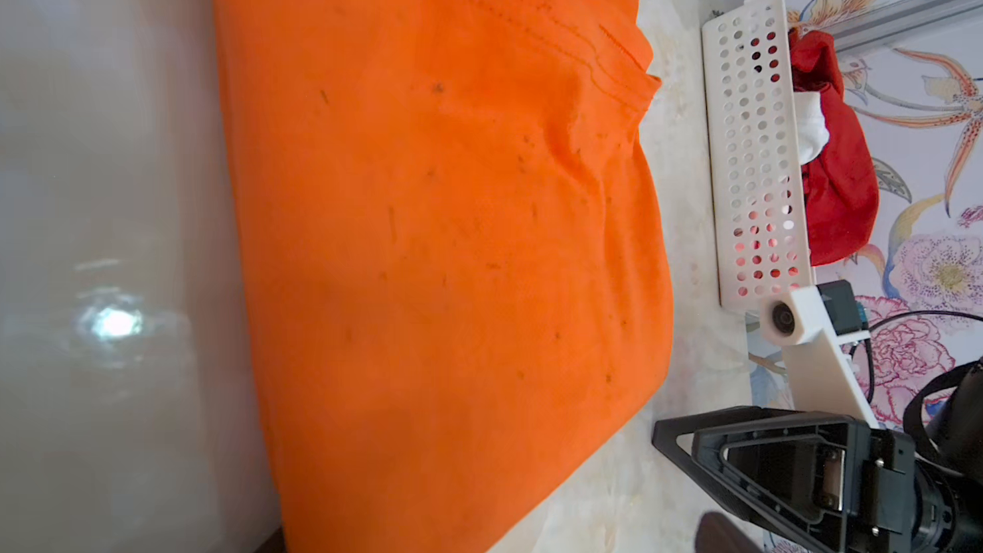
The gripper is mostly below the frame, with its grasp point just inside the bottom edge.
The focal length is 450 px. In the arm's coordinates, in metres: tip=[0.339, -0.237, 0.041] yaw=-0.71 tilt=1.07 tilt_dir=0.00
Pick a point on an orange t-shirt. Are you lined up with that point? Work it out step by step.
Orange t-shirt: at (445, 230)
Spot straight below the gripper: (453, 523)
Offset right in the picture ≈ -0.006 m
Offset up in the picture ≈ 0.065 m
Picture right, in the arm's axes = (cos(yaw), sin(yaw)) = (cos(-0.71), sin(-0.71)) = (0.758, -0.652)
Picture up, in the arm's axes = (-sin(yaw), cos(yaw)) = (0.652, 0.758)
Move = offset right * picture right + offset up * picture up = -0.006 * (0.758, -0.652) + 0.065 * (0.652, 0.758) = (0.038, 0.053) m
New position = tip + move = (0.339, -0.237) + (0.038, 0.053) = (0.377, -0.184) m
Length of the move = sqrt(0.038^2 + 0.053^2) = 0.065 m
Lined up (within 0.02 m)? 0.065 >= 0.02, so no
